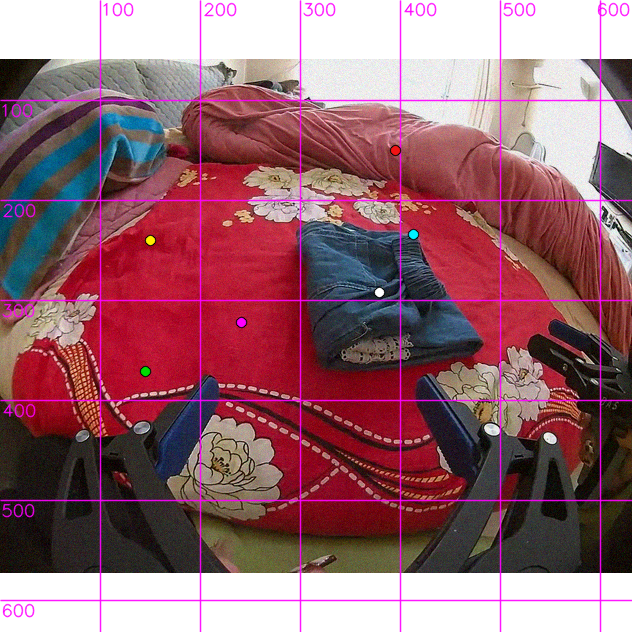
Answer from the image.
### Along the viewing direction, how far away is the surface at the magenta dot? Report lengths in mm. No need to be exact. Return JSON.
{"answer_mm": 228}

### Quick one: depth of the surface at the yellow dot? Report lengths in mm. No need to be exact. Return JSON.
{"answer_mm": 308}

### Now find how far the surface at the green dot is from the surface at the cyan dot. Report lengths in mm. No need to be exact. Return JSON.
{"answer_mm": 312}

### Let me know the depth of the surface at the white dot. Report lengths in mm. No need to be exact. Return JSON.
{"answer_mm": 204}

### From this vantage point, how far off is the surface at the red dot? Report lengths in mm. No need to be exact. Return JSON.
{"answer_mm": 537}

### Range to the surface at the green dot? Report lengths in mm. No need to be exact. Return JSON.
{"answer_mm": 172}

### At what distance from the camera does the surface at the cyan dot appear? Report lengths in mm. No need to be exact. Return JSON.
{"answer_mm": 259}

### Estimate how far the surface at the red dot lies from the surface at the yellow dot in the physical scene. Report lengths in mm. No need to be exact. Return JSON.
{"answer_mm": 625}

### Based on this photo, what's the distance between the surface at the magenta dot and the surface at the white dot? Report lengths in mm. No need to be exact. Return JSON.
{"answer_mm": 131}

